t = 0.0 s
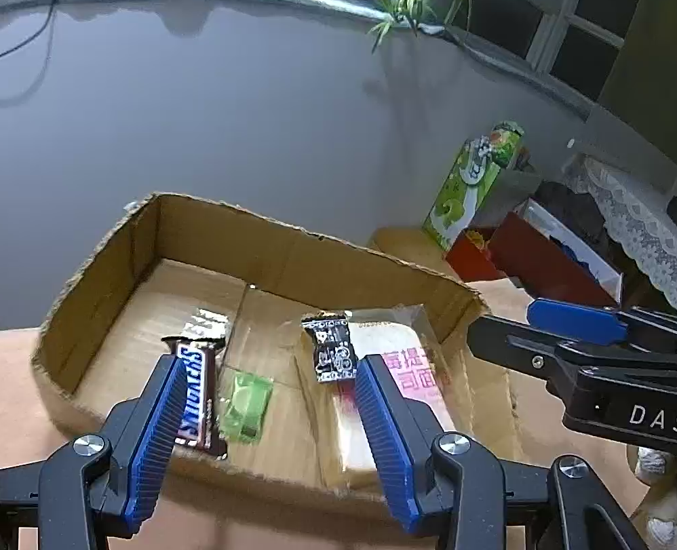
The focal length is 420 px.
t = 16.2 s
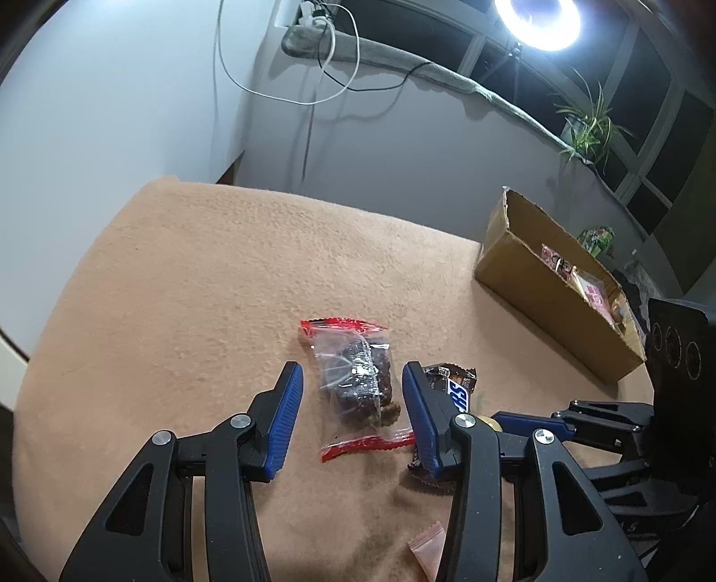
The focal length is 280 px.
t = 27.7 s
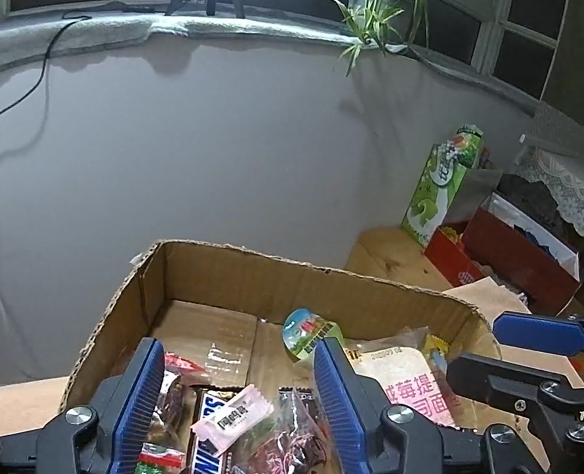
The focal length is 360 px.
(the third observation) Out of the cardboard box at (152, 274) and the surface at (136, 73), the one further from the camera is the surface at (136, 73).
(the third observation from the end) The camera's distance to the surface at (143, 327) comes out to 252 mm.
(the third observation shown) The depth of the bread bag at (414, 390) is 207 mm.
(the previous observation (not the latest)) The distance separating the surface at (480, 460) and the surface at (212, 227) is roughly 225 mm.
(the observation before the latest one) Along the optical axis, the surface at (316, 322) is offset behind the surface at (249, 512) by 112 mm.
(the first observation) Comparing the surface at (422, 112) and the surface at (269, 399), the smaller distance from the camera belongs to the surface at (269, 399).
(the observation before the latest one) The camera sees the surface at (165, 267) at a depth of 161 mm.
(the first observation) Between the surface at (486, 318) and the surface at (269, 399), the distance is 148 mm.
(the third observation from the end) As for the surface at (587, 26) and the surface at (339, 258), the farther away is the surface at (587, 26).
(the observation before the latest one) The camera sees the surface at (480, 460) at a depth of 58 mm.
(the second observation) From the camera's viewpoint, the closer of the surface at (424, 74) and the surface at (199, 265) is the surface at (199, 265).
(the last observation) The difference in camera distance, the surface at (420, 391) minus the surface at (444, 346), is -71 mm.
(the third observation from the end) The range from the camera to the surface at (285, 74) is 580 mm.
